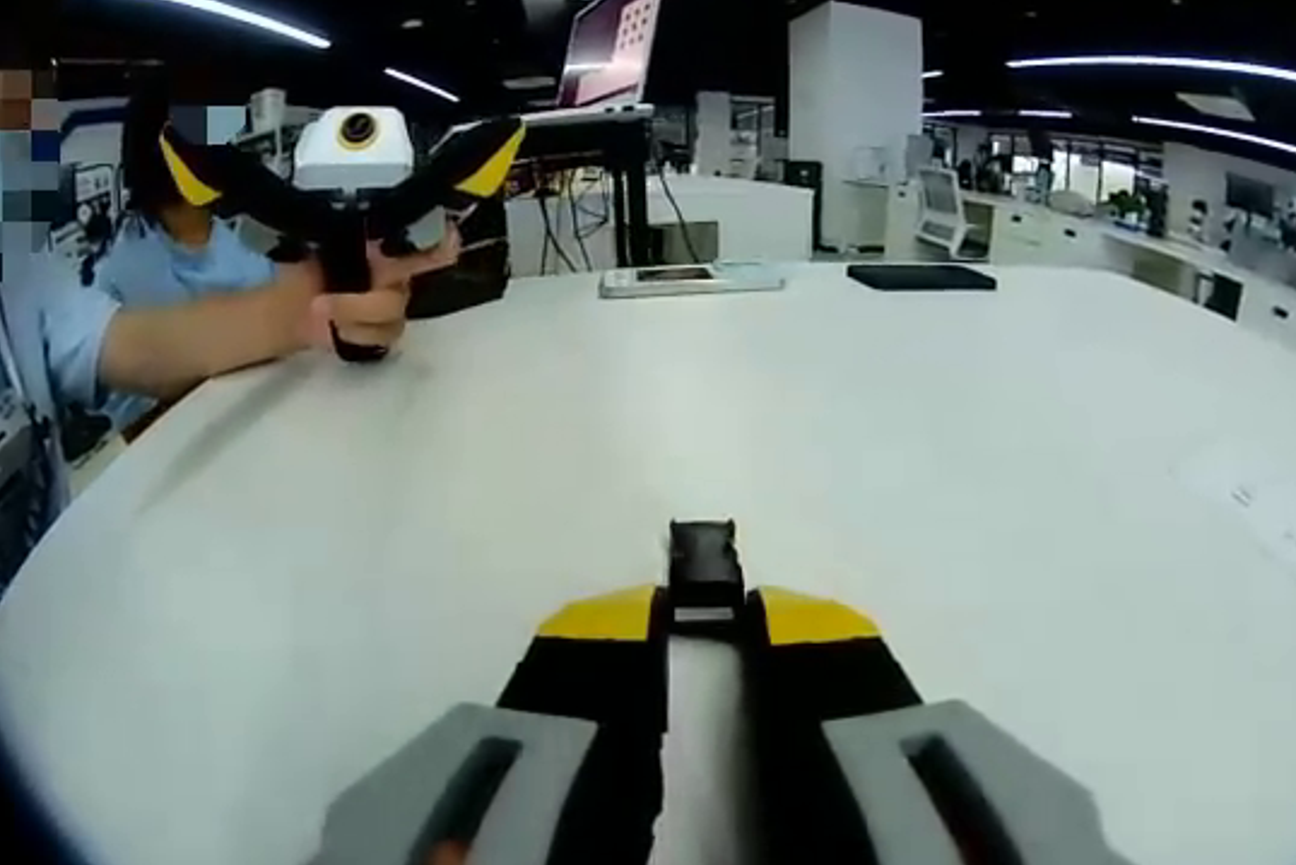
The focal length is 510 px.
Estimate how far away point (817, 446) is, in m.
0.20
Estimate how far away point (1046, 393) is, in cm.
23.7
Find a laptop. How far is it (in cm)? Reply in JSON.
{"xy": [617, 37], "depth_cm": 63.8}
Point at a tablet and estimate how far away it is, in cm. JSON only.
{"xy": [687, 280], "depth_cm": 43.4}
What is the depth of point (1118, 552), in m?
0.12
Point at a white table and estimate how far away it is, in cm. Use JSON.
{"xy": [1029, 519], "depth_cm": 14.5}
